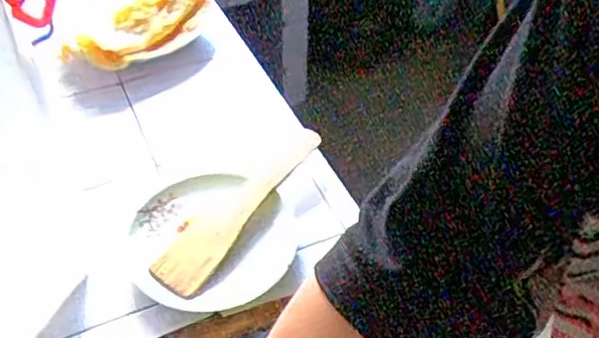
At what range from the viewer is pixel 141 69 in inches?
28.38

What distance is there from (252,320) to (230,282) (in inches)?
1.72

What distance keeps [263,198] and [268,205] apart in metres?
0.015

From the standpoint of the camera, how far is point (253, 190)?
588mm

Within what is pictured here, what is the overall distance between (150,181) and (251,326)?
0.351 meters

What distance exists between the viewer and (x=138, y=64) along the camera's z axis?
717 millimetres

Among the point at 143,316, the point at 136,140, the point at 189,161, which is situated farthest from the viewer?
the point at 189,161

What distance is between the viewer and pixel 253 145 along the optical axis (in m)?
0.900

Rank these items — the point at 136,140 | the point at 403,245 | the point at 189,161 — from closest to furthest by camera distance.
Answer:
1. the point at 403,245
2. the point at 136,140
3. the point at 189,161

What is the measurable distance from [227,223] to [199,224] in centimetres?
2.5

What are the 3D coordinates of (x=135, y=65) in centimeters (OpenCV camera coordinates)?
(-19.2, -12.0, 71.5)

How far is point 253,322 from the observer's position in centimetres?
49.3

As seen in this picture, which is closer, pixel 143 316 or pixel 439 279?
pixel 439 279

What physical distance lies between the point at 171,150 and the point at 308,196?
0.284 meters

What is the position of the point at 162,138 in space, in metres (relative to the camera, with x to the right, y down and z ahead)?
(-0.176, -0.039, 0.786)

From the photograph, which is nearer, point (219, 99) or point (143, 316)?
point (143, 316)

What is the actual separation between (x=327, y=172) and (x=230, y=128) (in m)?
0.289

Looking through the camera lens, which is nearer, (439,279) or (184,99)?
(439,279)

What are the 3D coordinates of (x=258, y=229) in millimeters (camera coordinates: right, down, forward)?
(-37, 55, 550)

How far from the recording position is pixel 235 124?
86.4cm

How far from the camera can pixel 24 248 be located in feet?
1.783

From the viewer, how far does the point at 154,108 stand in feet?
2.458

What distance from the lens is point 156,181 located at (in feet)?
2.619
